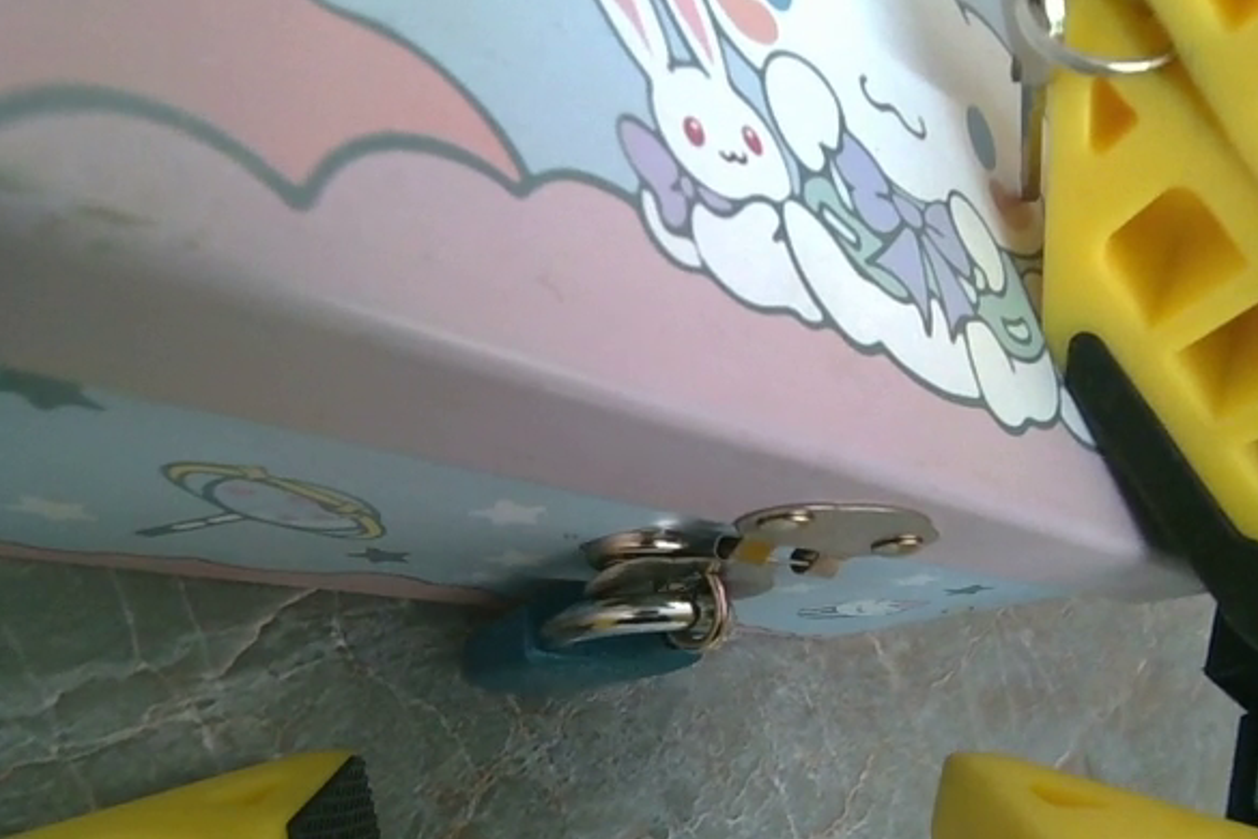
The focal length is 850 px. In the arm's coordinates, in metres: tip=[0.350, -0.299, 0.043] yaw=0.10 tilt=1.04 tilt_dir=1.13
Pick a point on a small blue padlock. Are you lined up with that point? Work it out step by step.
Small blue padlock: at (525, 650)
Spot straight below the gripper: (500, 798)
Gap right in the picture ≈ -0.014 m (measured parallel to the ground, though from here the point appears right of the landing spot)
Gap up in the picture ≈ 0.015 m
Picture right, in the arm's axes = (cos(yaw), sin(yaw)) = (cos(0.10), sin(0.10)) = (0.995, 0.100)
Picture up, in the arm's axes = (-sin(yaw), cos(yaw)) = (-0.100, 0.995)
Move = gap right · picture right + gap up · picture up = -0.014 · (0.995, 0.100) + 0.015 · (-0.100, 0.995) = (-0.015, 0.014) m
Target = tip + move = (0.350, -0.299) + (-0.015, 0.014) = (0.335, -0.285) m
Distance to move = √((-0.015)² + 0.014²) = 0.021 m
Lined up (within 0.02 m)? 0.021 ≥ 0.02, so no
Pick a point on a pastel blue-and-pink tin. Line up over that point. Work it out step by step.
Pastel blue-and-pink tin: at (394, 220)
Spot straight below the gripper: (500, 798)
Gap right in the picture ≈ -0.052 m
Gap up in the picture ≈ 0.026 m
Picture right, in the arm's axes = (cos(yaw), sin(yaw)) = (cos(0.10), sin(0.10)) = (0.995, 0.100)
Picture up, in the arm's axes = (-sin(yaw), cos(yaw)) = (-0.100, 0.995)
Move = gap right · picture right + gap up · picture up = -0.052 · (0.995, 0.100) + 0.026 · (-0.100, 0.995) = (-0.054, 0.021) m
Target = tip + move = (0.350, -0.299) + (-0.054, 0.021) = (0.296, -0.278) m
Distance to move = √((-0.054)² + 0.021²) = 0.058 m
Lined up already (within 0.02 m)? 0.058 ≥ 0.02, so no
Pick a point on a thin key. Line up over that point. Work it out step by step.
Thin key: at (1031, 95)
Spot straight below the gripper: (500, 798)
Gap right in the picture ≈ 0.008 m
Gap up in the picture ≈ 0.066 m
Picture right, in the arm's axes = (cos(yaw), sin(yaw)) = (cos(0.10), sin(0.10)) = (0.995, 0.100)
Picture up, in the arm's axes = (-sin(yaw), cos(yaw)) = (-0.100, 0.995)
Move = gap right · picture right + gap up · picture up = 0.008 · (0.995, 0.100) + 0.066 · (-0.100, 0.995) = (0.001, 0.066) m
Target = tip + move = (0.350, -0.299) + (0.001, 0.066) = (0.351, -0.233) m
Distance to move = √(0.001² + 0.066²) = 0.066 m
Lined up already (within 0.02 m)? 0.066 ≥ 0.02, so no
